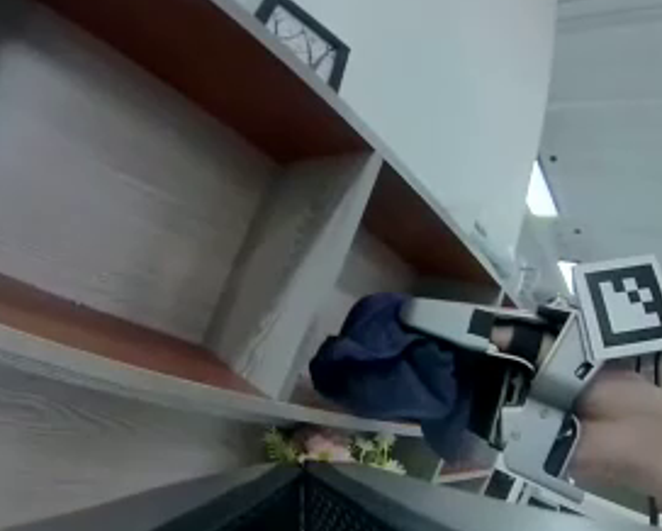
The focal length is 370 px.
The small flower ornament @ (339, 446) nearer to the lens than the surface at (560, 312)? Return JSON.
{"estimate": false}

